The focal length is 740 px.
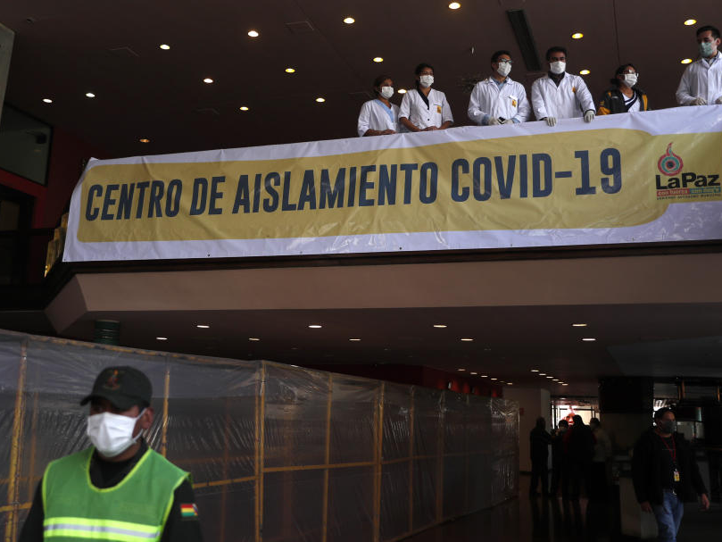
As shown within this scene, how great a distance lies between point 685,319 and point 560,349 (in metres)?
4.07

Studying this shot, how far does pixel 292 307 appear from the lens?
311 inches

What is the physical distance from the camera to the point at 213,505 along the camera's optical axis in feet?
20.2

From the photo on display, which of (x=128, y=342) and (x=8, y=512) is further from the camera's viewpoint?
(x=128, y=342)

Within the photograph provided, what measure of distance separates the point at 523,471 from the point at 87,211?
861 inches

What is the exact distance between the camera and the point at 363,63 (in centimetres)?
1252

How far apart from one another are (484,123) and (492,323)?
7.65ft

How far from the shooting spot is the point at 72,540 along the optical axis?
7.88ft

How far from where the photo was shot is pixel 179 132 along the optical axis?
15798mm

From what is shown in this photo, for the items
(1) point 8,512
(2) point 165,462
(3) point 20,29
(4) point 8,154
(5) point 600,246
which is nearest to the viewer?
(2) point 165,462

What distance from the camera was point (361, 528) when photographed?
928 cm

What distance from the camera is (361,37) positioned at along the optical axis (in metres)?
11.6

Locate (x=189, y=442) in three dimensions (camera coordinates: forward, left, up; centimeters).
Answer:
(600, 140, -140)

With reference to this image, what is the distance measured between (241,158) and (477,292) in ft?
9.99

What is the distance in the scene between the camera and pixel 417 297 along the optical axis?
24.6 feet

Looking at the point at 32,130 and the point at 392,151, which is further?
the point at 32,130

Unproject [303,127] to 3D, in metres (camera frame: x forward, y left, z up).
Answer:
(15.34, 1.19, 3.00)

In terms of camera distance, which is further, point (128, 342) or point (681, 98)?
point (128, 342)

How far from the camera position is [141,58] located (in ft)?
40.8

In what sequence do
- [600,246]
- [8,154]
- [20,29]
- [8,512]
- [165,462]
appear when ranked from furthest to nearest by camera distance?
[8,154] > [20,29] > [600,246] > [8,512] > [165,462]

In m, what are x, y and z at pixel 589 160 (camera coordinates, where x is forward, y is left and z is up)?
(7.05, -2.18, 1.06)

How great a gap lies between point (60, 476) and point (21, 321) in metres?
11.3

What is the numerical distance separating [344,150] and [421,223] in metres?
1.20
